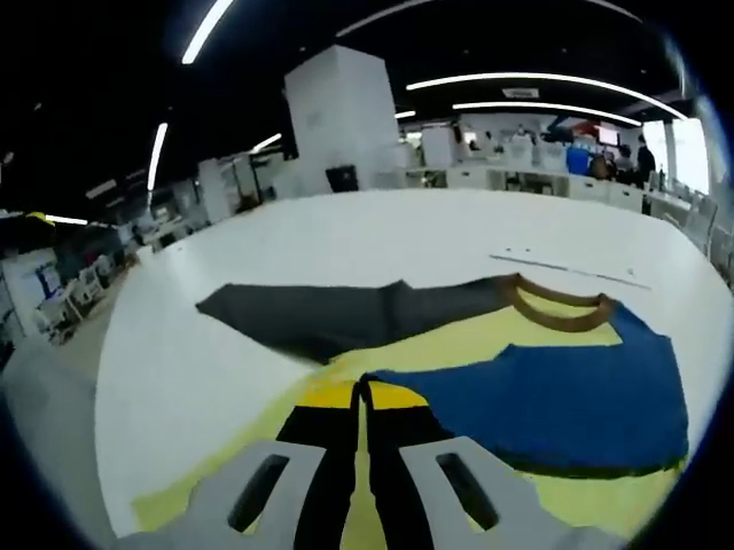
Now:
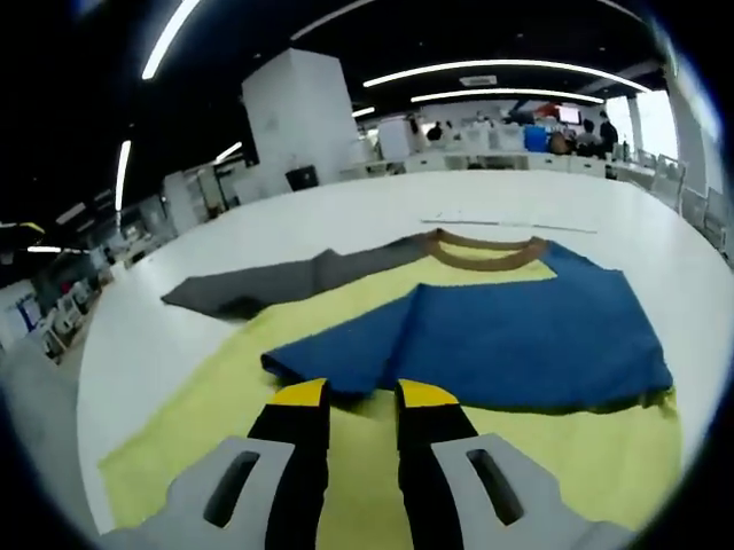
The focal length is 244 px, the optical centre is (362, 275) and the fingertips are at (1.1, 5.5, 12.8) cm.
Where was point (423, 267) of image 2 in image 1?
[507, 320]
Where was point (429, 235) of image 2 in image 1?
[507, 279]
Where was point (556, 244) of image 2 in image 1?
[621, 305]
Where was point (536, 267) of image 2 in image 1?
[606, 330]
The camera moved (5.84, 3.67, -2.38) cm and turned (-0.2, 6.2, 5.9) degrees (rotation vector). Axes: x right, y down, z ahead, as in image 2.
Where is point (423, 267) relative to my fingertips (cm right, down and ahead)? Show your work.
In image 1: (507, 320)
Lens distortion: too large to triangulate
Estimated depth ≈ 24.1 cm
Right of the camera ≈ 6.2 cm
Down from the camera ≈ -0.8 cm
Offset = (right, down, depth) − fingertips = (6.2, -0.8, 24.1) − (1.1, 5.5, 12.8) = (5.1, -6.3, 11.3) cm
Is that point where the fingertips would close? no
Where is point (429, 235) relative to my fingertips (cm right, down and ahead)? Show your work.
In image 1: (507, 279)
Lens distortion: too large to triangulate
Estimated depth ≈ 28.4 cm
Right of the camera ≈ 8.2 cm
Down from the camera ≈ -4.9 cm
Offset = (right, down, depth) − fingertips = (8.2, -4.9, 28.4) − (1.1, 5.5, 12.8) = (7.1, -10.4, 15.6) cm
Is that point where the fingertips would close? no
